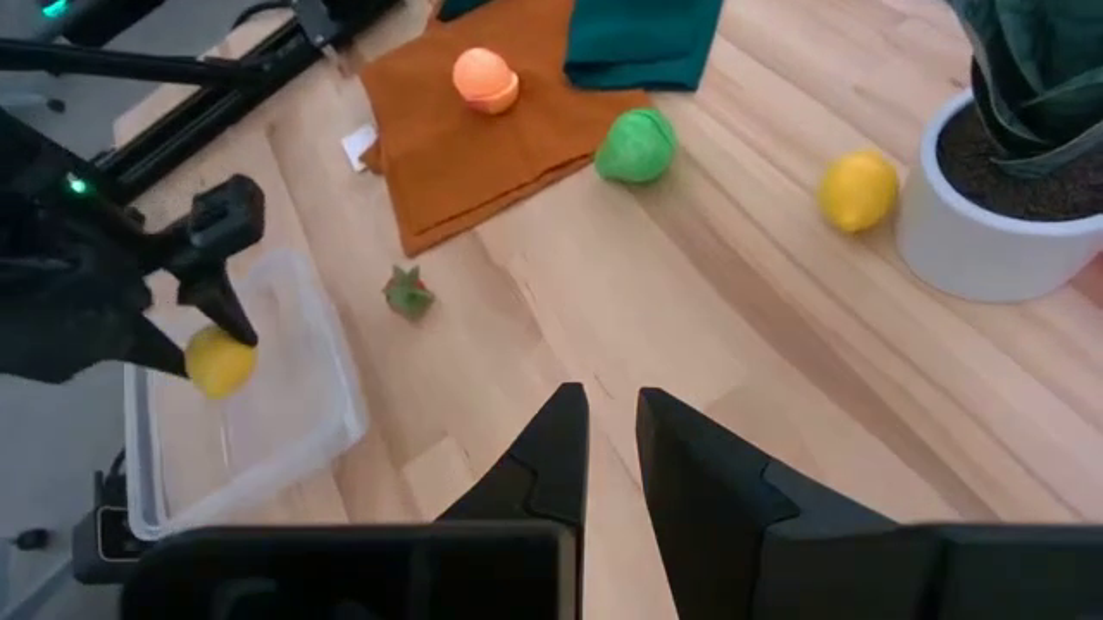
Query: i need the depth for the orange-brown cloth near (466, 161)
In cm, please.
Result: about 48.6 centimetres
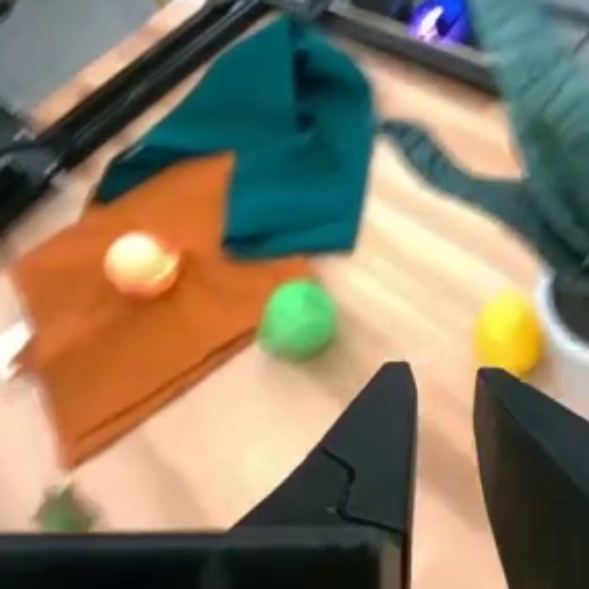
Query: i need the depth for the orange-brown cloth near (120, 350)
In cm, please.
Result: about 53.7 centimetres
